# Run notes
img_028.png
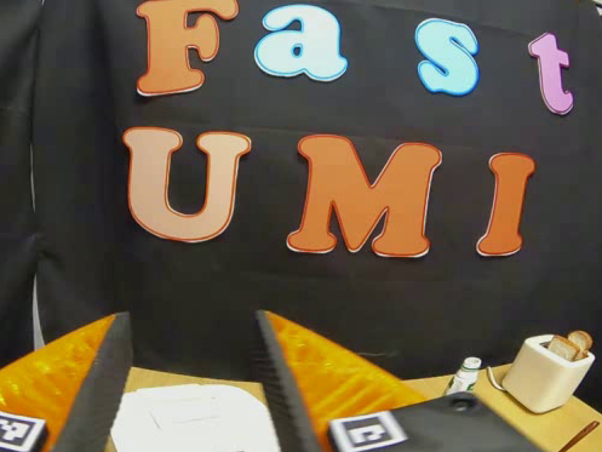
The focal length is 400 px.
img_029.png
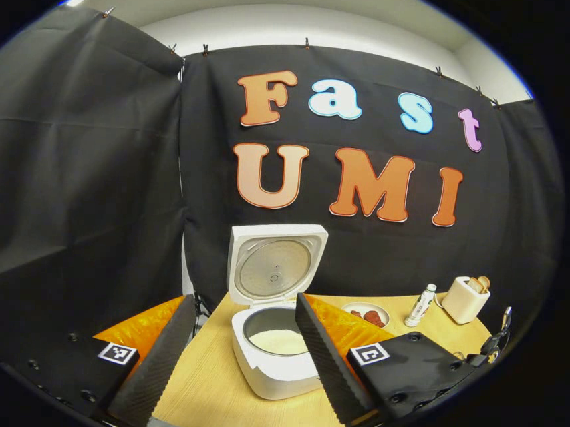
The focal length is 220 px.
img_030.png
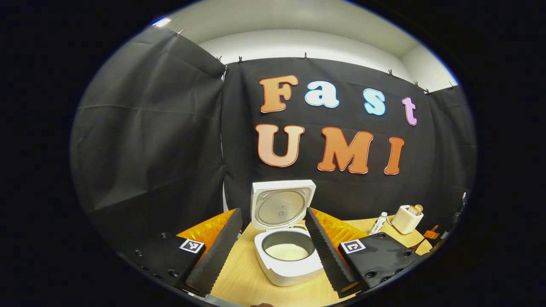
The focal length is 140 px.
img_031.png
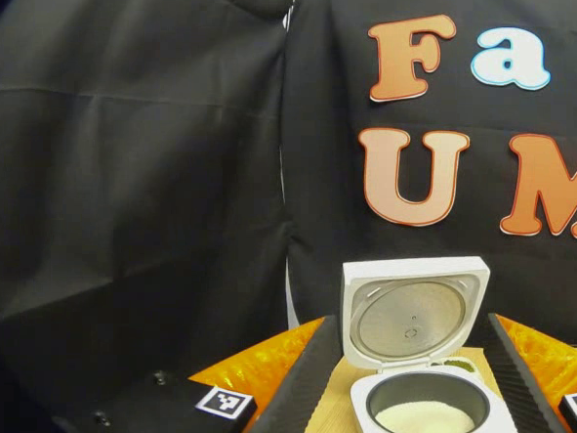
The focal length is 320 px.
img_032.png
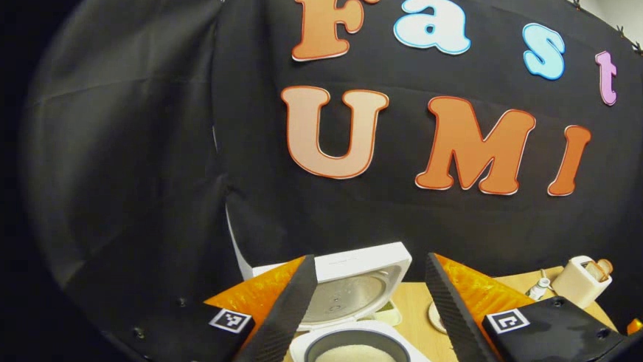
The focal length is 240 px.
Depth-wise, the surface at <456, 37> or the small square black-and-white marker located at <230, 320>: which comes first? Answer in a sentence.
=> The nearer to the camera, of the surface at <456, 37> and the small square black-and-white marker located at <230, 320>, is the small square black-and-white marker located at <230, 320>.
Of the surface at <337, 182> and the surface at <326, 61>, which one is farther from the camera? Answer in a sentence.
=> From the camera's viewpoint, the farther of the surface at <326, 61> and the surface at <337, 182> is the surface at <337, 182>.
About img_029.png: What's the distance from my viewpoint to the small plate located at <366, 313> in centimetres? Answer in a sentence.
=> Along the camera's viewing axis, the small plate located at <366, 313> is 65.3 cm out.
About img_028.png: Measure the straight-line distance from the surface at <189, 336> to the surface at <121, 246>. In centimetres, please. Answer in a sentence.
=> From the surface at <189, 336> to the surface at <121, 246> it is 31.4 cm.
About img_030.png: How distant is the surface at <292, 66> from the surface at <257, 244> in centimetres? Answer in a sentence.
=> The distance separating the surface at <257, 244> and the surface at <292, 66> is roughly 119.2 cm.
